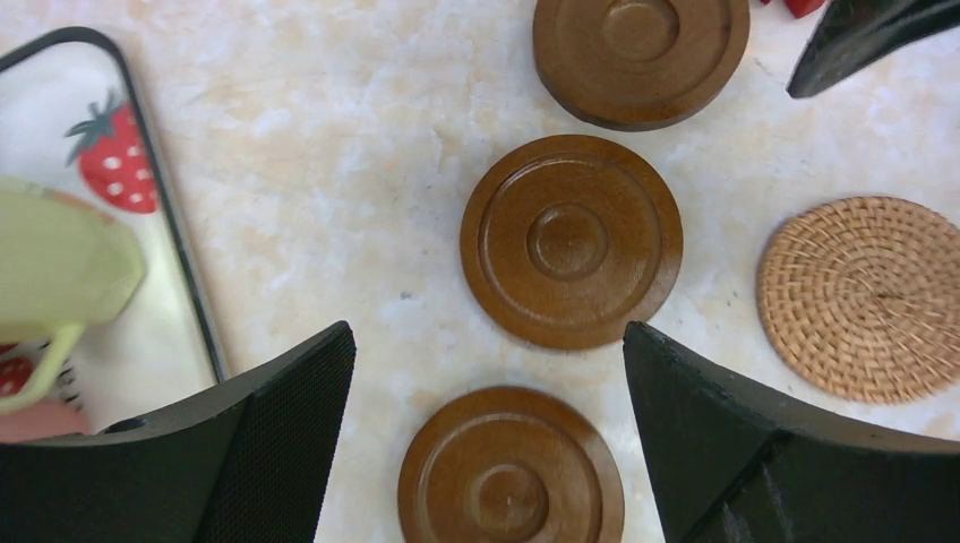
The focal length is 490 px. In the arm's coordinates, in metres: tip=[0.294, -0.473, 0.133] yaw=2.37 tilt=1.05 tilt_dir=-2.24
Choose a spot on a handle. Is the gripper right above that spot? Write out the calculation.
Handle: at (41, 379)
Going straight down, the gripper lands at: (521, 345)
Offset right in the image ≈ -0.208 m
Offset up in the image ≈ -0.018 m
Image right, in the arm's axes = (cos(yaw), sin(yaw)) = (cos(2.37), sin(2.37)) = (-0.717, 0.697)
Image up, in the arm's axes = (-sin(yaw), cos(yaw)) = (-0.697, -0.717)
Move = offset right * image right + offset up * image up = -0.208 * (-0.717, 0.697) + (-0.018) * (-0.697, -0.717) = (0.162, -0.132) m
Goal = tip + move = (0.294, -0.473) + (0.162, -0.132) = (0.456, -0.605) m
Distance to move = sqrt(0.162^2 + (-0.132)^2) = 0.209 m
Lined up (within 0.02 m)? 0.209 >= 0.02, so no
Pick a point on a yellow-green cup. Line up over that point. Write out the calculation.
Yellow-green cup: at (71, 259)
Going straight down, the gripper lands at: (521, 345)
Offset right in the image ≈ -0.214 m
Offset up in the image ≈ 0.039 m
Image right, in the arm's axes = (cos(yaw), sin(yaw)) = (cos(2.37), sin(2.37)) = (-0.717, 0.697)
Image up, in the arm's axes = (-sin(yaw), cos(yaw)) = (-0.697, -0.717)
Move = offset right * image right + offset up * image up = -0.214 * (-0.717, 0.697) + 0.039 * (-0.697, -0.717) = (0.126, -0.177) m
Goal = tip + move = (0.294, -0.473) + (0.126, -0.177) = (0.420, -0.650) m
Distance to move = sqrt(0.126^2 + (-0.177)^2) = 0.217 m
Lined up already (within 0.02 m)? 0.217 >= 0.02, so no
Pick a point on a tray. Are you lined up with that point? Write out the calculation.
Tray: at (145, 359)
Going straight down, the gripper lands at: (521, 345)
Offset right in the image ≈ -0.214 m
Offset up in the image ≈ -0.009 m
Image right, in the arm's axes = (cos(yaw), sin(yaw)) = (cos(2.37), sin(2.37)) = (-0.717, 0.697)
Image up, in the arm's axes = (-sin(yaw), cos(yaw)) = (-0.697, -0.717)
Move = offset right * image right + offset up * image up = -0.214 * (-0.717, 0.697) + (-0.009) * (-0.697, -0.717) = (0.160, -0.143) m
Goal = tip + move = (0.294, -0.473) + (0.160, -0.143) = (0.454, -0.616) m
Distance to move = sqrt(0.160^2 + (-0.143)^2) = 0.215 m
Lined up (within 0.02 m)? 0.215 >= 0.02, so no
